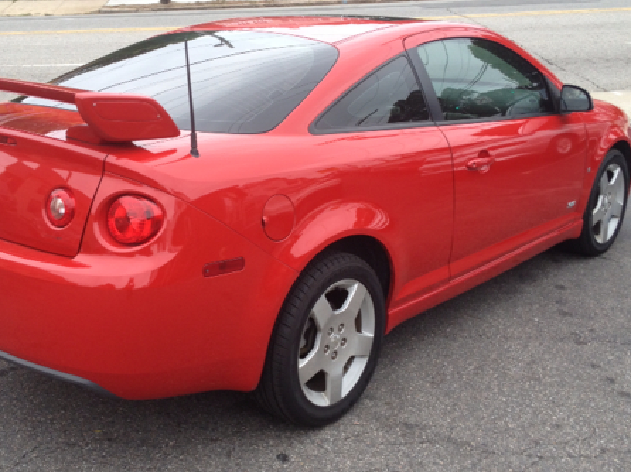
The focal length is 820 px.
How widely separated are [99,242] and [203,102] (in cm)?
83

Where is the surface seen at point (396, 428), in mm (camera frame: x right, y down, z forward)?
(320, 764, 3309)

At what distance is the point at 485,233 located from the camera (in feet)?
13.3

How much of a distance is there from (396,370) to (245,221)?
4.35 feet

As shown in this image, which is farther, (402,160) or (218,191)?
(402,160)

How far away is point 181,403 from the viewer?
3.45 meters

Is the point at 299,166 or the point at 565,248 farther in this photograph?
the point at 565,248

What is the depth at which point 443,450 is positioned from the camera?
317 cm

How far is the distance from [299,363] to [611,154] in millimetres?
2862

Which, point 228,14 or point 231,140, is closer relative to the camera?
point 231,140

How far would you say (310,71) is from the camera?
3383 mm

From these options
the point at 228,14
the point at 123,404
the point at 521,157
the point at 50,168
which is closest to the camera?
the point at 50,168

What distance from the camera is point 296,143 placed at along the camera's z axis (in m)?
3.09

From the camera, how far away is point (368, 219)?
3.27 m

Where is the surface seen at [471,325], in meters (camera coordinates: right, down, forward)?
(0.80, 0.46, 4.29)

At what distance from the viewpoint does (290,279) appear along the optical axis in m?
2.95

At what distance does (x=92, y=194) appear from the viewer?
268cm

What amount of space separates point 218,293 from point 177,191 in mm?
377

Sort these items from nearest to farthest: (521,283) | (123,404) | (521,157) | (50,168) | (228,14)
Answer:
(50,168) → (123,404) → (521,157) → (521,283) → (228,14)

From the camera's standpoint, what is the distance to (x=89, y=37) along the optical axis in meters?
15.5

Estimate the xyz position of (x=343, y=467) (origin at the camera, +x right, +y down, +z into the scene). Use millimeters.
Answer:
(99, 845, 3047)

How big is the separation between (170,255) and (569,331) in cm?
240

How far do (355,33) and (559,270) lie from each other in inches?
85.6
